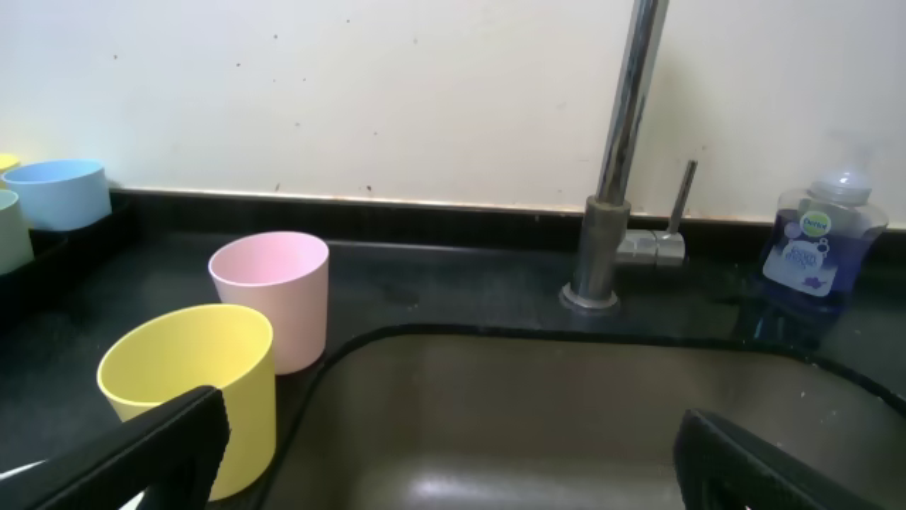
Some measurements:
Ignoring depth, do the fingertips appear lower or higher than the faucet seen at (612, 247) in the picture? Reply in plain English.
In the picture, the fingertips appear lower than the faucet seen at (612, 247).

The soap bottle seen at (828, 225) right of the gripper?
Yep

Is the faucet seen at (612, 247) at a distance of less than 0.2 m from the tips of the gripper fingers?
Nope

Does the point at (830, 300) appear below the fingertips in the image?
Nope.

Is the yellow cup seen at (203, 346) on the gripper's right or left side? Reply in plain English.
The lateral correction needed for the yellow cup seen at (203, 346) is to the left.

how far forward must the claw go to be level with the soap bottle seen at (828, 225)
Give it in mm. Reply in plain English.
In the pointing direction, the distance still to close between the jaws and the soap bottle seen at (828, 225) is 289 mm.

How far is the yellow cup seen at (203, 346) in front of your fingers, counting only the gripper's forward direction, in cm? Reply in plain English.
Counting only the direction the gripper points, the yellow cup seen at (203, 346) is ahead of the jaw tips by 11 cm.

